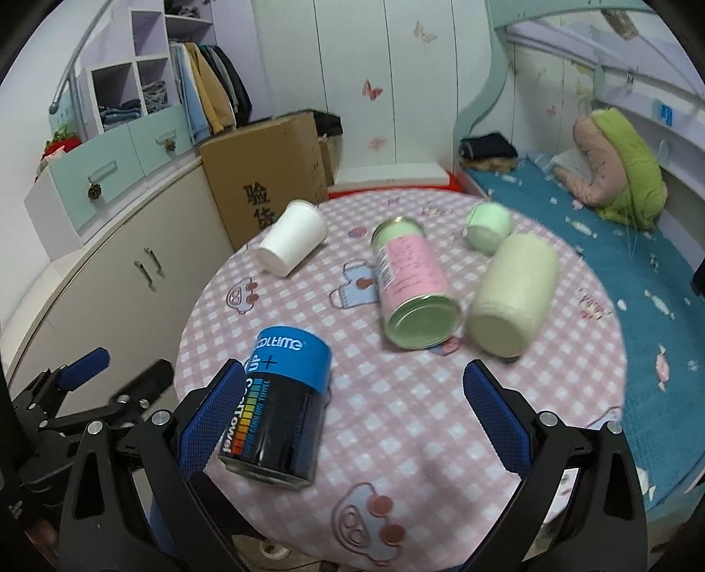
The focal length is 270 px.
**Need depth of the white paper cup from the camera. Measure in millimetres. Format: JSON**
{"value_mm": 343}

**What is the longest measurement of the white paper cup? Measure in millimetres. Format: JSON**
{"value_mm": 106}

